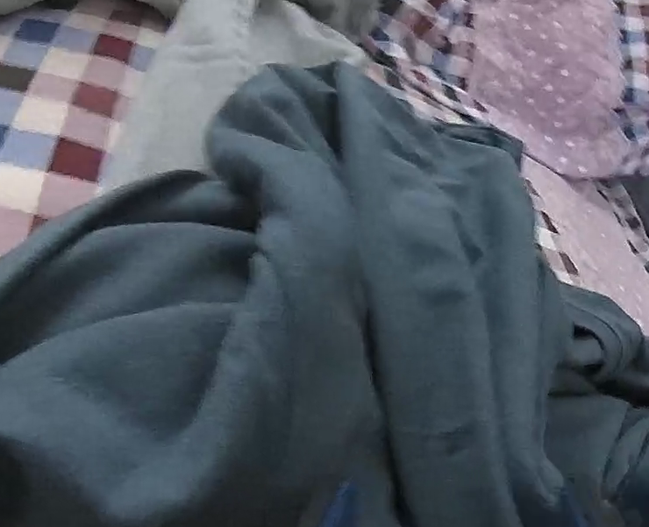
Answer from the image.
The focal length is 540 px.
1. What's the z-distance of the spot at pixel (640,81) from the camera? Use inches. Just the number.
24.0
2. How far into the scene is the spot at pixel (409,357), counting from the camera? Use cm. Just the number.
15.1
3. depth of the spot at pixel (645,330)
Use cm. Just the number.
46.4
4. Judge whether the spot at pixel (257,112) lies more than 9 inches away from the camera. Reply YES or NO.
NO
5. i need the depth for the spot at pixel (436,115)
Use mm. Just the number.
501
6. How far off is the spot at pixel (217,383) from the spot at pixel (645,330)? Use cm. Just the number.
49.2
